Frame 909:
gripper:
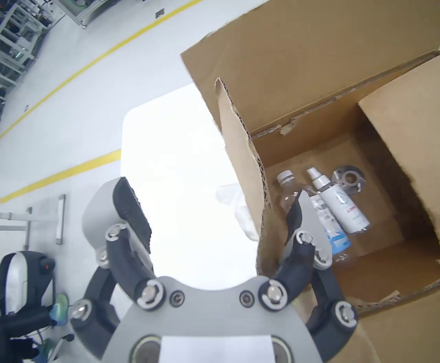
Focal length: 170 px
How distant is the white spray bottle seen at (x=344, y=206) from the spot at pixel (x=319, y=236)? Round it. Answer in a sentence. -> My estimate is 24 centimeters.
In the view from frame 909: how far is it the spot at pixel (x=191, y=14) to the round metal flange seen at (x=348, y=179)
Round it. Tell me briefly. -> ~208 centimeters
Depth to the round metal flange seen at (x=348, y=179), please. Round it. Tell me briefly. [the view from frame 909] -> Around 30 centimeters.
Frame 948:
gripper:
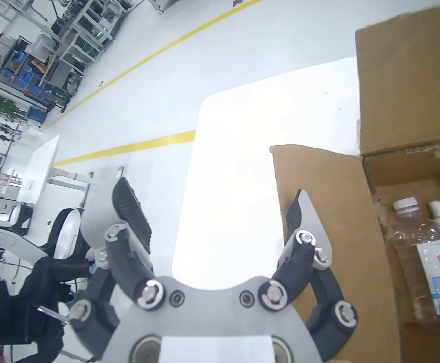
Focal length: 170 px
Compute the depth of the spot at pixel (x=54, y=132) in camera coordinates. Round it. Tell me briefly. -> 375 centimeters or so.
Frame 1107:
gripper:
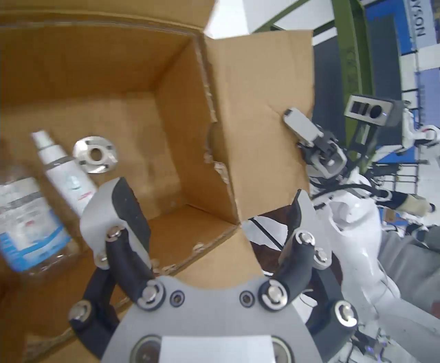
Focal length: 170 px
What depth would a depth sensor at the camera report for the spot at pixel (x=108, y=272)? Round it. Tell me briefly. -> 8 centimeters.
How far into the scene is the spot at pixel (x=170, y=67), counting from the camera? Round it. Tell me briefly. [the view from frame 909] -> Close to 143 centimeters.
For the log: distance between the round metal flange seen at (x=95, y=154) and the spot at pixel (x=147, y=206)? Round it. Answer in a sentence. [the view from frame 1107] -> That's roughly 10 centimeters.
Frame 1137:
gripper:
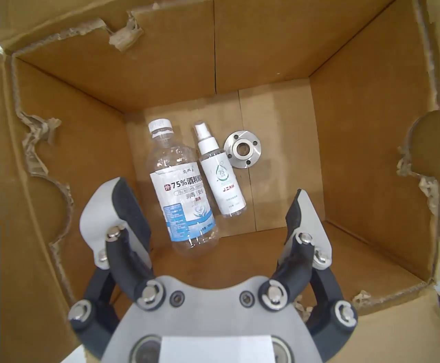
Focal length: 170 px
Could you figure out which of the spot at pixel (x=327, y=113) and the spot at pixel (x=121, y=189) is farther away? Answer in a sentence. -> The spot at pixel (x=327, y=113) is more distant.
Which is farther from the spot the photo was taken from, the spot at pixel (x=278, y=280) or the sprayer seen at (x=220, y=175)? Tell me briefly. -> Probably the sprayer seen at (x=220, y=175).
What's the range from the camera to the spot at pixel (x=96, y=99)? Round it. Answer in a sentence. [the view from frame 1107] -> It's roughly 21 centimeters from the lens.
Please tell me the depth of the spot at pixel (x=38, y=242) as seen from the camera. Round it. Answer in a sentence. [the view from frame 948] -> The depth is 233 centimeters.
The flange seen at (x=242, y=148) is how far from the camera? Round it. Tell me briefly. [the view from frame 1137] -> Looks like 24 centimeters.
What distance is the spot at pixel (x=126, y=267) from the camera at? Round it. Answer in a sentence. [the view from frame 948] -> The spot at pixel (x=126, y=267) sits about 6 centimeters away.
